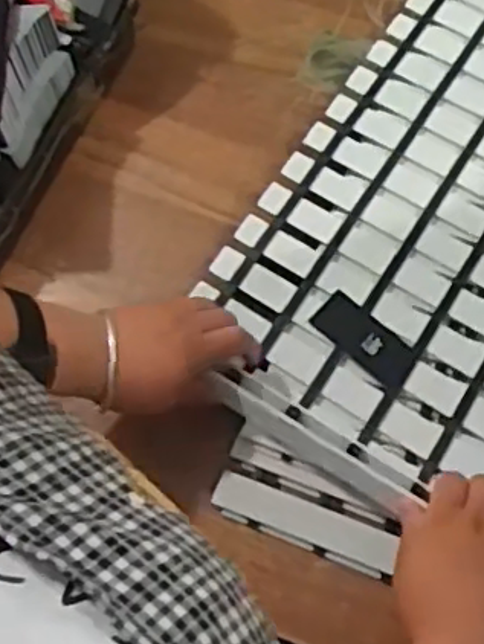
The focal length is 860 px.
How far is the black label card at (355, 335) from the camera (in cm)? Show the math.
Endpoints: (322, 304), (406, 378)
Physical size ≈ 9.4 cm
Apparent size = √((406 - 322)² + (378 - 304)²) = 112 px
Depth = focal length × physical size / apparent size = 860 × 9.4 / 112 = 72.2 cm
